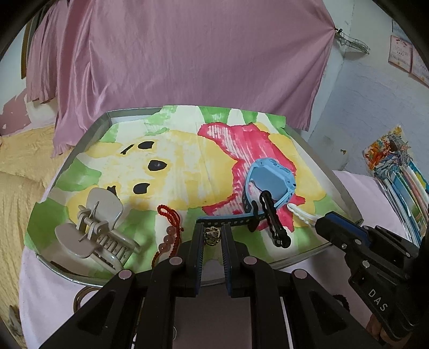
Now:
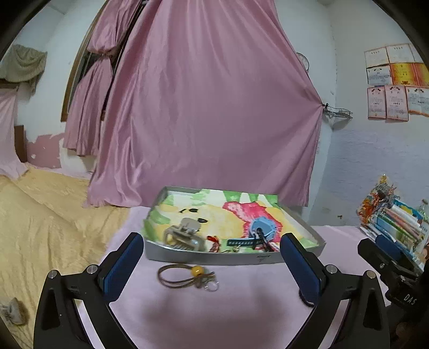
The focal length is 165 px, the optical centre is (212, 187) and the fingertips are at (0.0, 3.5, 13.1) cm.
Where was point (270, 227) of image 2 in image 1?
[285, 184]
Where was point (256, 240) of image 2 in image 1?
[259, 216]
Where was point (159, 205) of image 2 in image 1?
[89, 148]
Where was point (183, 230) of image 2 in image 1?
[84, 231]
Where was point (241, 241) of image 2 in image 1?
[227, 220]
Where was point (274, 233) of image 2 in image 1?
[291, 195]
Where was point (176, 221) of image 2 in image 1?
[110, 174]
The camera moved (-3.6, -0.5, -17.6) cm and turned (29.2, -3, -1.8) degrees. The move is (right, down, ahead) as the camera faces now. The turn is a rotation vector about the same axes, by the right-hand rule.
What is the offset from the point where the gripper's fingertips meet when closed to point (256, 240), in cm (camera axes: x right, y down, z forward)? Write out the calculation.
In image 1: (259, 216)
Lens distortion: small
Corrected for the turn = (259, 216) rotated by (-29.2, 3, 1.8) degrees = (280, 326)
Shift in y = 326 - 240 = 86 px
Pixels from centre = 326 - 187 = 139 px
Depth = (focal length · move down - pixels from centre · move ahead) / shift = (165 · (-0.5) - 139 · (-17.6)) / 86 = (-82.5 - (-2446.4)) / 86 = 2363.9 / 86 = 27.5 cm
Right of the camera ≈ 8.0 cm
Down from the camera ≈ 9.4 cm
From the fingertips = (right, down, depth) - fingertips = (8.0, 9.4, 27.5) - (0.0, 3.5, 13.1) = (8.0, 5.9, 14.4) cm
Between the fingers? no
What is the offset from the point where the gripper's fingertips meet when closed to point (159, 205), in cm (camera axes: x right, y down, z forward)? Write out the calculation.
In image 1: (89, 148)
Lens distortion: too large to triangulate
Depth by eye ≈ 36.3 cm
Right of the camera ≈ -12.0 cm
Down from the camera ≈ 4.1 cm
From the fingertips = (right, down, depth) - fingertips = (-12.0, 4.1, 36.3) - (0.0, 3.5, 13.1) = (-12.0, 0.6, 23.2) cm
Between the fingers? no
